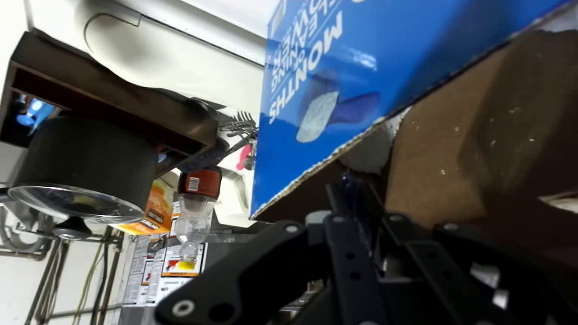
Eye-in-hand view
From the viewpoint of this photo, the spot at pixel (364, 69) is 0.16 metres away.
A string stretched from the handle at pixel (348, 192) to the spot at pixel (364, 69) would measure 0.06 metres.
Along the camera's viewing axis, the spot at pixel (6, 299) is 1.59 metres out.
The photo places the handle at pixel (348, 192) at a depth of 0.16 metres.
